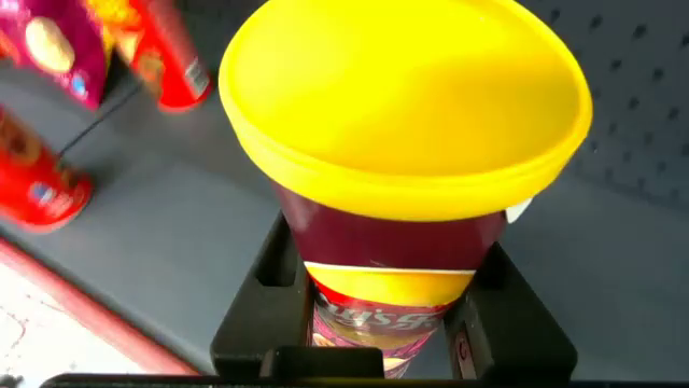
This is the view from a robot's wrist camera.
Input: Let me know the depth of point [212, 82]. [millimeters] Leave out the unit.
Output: 410
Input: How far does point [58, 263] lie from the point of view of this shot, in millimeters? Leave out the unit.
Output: 304
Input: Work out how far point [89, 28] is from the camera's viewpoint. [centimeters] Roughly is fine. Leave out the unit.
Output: 39
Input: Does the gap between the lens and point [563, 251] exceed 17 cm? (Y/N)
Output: Y
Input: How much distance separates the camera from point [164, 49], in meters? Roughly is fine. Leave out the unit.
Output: 0.33
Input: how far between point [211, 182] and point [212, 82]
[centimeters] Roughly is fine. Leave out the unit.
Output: 14
